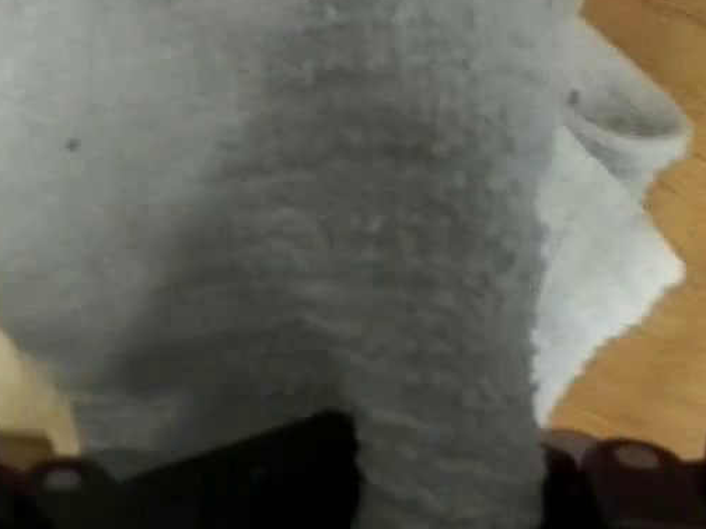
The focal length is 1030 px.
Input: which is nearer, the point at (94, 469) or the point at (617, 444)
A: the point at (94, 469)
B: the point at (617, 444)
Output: A: the point at (94, 469)
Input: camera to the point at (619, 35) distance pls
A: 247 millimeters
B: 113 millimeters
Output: A: 247 millimeters
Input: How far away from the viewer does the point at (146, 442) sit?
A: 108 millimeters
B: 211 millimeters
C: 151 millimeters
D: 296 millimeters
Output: C: 151 millimeters
